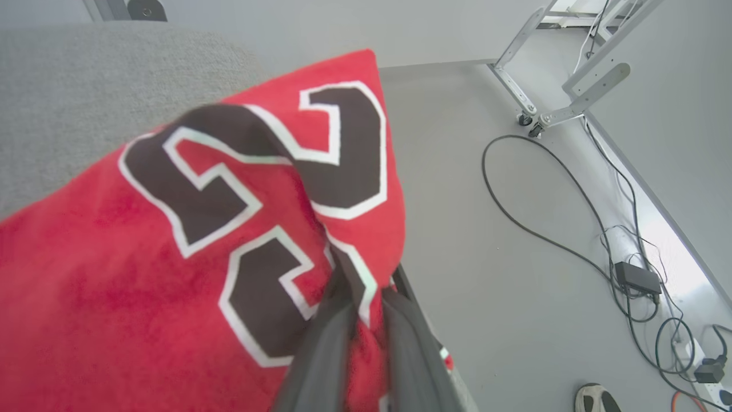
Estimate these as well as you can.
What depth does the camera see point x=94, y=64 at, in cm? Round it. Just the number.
17
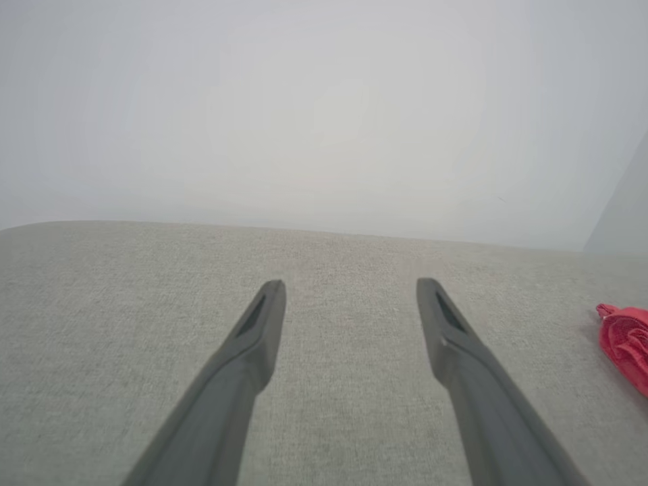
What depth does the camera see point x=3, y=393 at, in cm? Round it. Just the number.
20
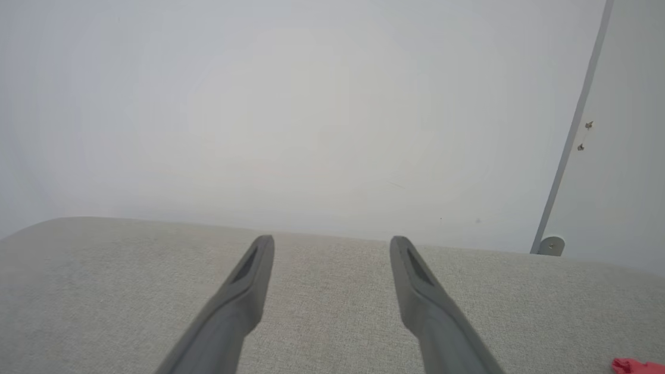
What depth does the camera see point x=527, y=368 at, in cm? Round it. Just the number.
21
